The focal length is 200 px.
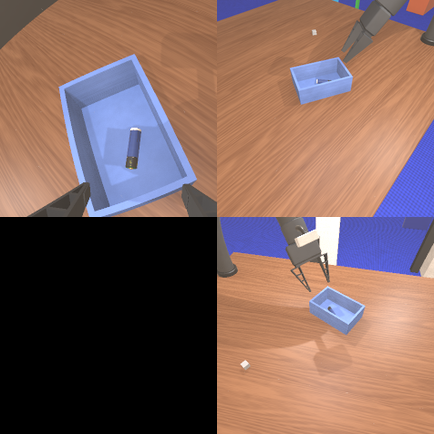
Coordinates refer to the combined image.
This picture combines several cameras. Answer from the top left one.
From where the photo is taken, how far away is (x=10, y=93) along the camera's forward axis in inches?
15.03

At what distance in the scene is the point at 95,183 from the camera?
0.219 metres

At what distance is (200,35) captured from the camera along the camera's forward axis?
0.309m

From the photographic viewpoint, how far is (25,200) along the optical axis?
0.268 m

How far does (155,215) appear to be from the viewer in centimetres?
21.1

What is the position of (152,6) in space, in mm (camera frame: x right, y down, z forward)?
(87, -213, 379)

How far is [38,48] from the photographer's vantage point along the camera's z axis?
0.420 m

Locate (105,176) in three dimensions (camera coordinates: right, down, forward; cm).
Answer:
(-0.5, 8.6, 24.8)

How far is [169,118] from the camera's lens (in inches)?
10.27

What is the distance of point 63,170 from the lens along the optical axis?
27.2 cm

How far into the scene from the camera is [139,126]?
26.6 centimetres

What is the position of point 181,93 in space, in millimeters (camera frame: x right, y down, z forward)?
(103, -21, 271)
